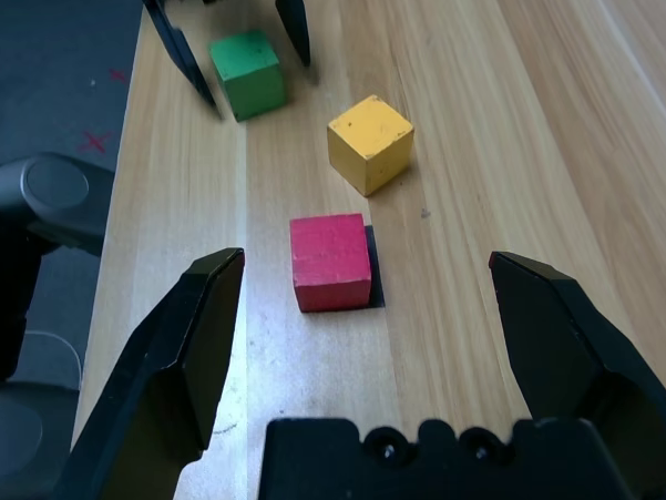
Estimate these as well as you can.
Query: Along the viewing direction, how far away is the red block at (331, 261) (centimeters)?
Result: 22.7cm
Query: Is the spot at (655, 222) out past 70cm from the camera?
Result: no
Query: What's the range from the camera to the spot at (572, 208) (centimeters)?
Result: 27.5cm
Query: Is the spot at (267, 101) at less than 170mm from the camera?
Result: no
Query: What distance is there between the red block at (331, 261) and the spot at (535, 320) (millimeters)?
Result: 134mm
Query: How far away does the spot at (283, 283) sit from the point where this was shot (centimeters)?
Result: 26.3cm
